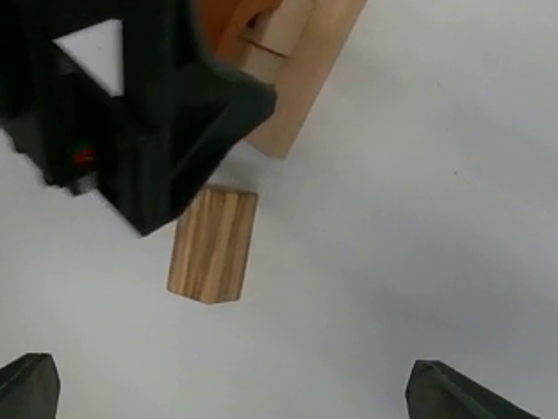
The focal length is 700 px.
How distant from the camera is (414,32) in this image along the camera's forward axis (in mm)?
337

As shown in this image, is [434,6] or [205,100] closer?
[205,100]

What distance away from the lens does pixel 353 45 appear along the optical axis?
35.3 centimetres

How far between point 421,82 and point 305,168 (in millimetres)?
71

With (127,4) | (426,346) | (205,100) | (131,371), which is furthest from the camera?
(131,371)

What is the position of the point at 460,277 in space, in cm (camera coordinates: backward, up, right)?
(-32.1, -3.1, 8.2)

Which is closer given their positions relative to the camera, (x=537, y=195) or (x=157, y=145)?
(x=157, y=145)

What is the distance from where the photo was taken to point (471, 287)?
12.55 inches

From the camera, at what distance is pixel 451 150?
32.6 centimetres

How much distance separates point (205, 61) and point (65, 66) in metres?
0.044

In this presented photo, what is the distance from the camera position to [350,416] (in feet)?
1.138

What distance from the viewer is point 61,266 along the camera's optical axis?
0.456 m

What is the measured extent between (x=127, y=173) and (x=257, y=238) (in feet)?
0.511

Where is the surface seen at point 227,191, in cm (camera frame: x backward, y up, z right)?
(-35.9, 0.9, -2.7)

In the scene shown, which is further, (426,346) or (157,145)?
(426,346)

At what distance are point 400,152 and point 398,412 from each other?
124mm

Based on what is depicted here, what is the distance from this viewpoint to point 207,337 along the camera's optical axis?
1.291ft

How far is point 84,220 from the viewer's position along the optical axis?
44.5 cm

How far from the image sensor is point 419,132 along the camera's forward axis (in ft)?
1.097

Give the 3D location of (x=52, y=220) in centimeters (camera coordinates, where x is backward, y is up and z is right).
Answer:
(-46.0, -0.7, -15.1)

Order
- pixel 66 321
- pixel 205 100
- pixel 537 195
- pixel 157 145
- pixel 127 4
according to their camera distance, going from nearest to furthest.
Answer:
1. pixel 127 4
2. pixel 157 145
3. pixel 205 100
4. pixel 537 195
5. pixel 66 321

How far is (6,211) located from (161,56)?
333 mm

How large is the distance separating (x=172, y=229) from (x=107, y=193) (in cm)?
16.1
